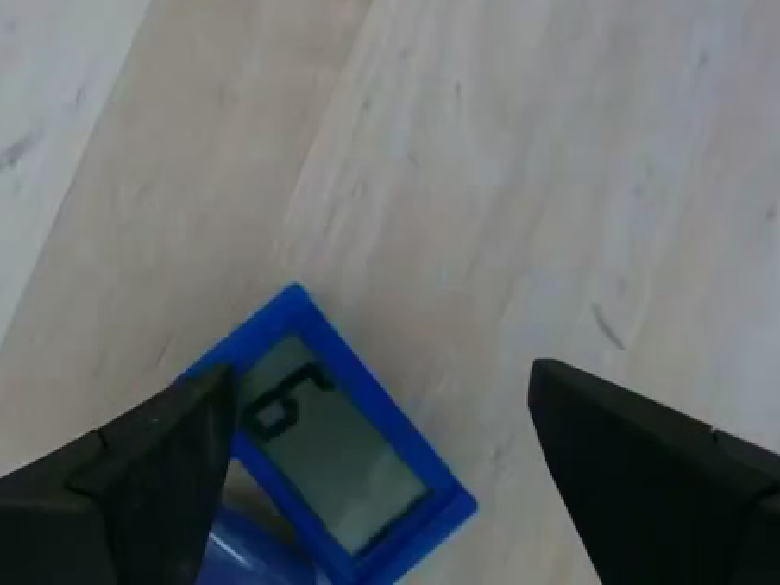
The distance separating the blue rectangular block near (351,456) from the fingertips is 2.1cm.
